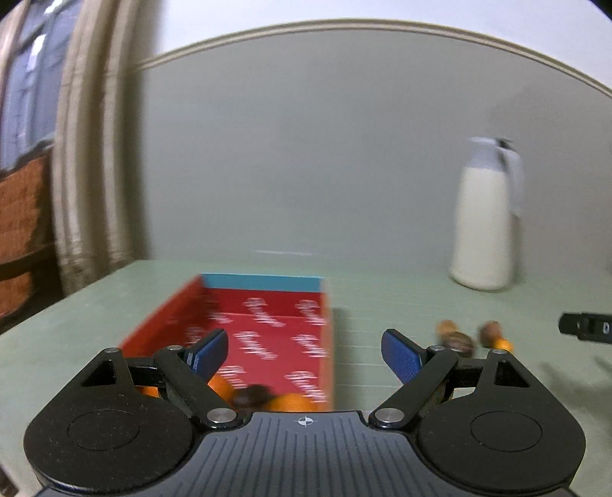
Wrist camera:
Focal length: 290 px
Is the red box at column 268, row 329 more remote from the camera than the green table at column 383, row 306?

Nope.

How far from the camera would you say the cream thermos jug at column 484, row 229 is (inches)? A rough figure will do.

16 inches.

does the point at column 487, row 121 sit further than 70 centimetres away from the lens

Nope.

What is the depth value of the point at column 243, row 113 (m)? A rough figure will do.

0.56 metres.

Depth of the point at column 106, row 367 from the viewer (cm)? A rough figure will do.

7 centimetres.

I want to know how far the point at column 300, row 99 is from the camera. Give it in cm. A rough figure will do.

53 centimetres.

